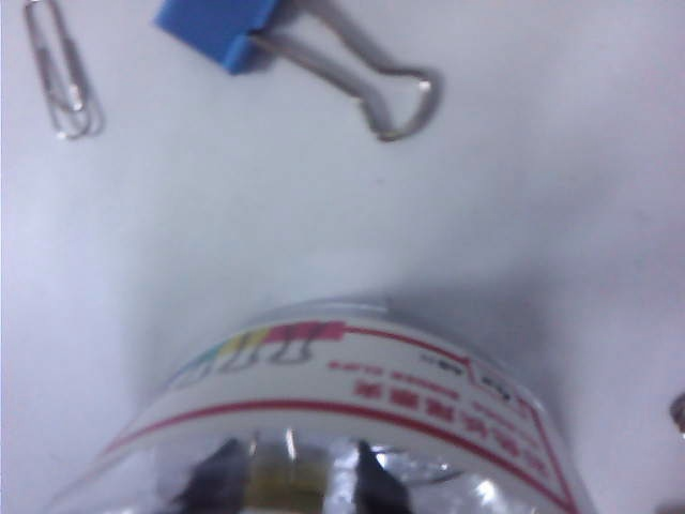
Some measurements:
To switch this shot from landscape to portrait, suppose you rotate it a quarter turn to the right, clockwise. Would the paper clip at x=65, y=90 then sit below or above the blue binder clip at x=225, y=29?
Above
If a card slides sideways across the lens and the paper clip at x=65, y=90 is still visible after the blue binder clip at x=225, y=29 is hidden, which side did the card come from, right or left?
Right
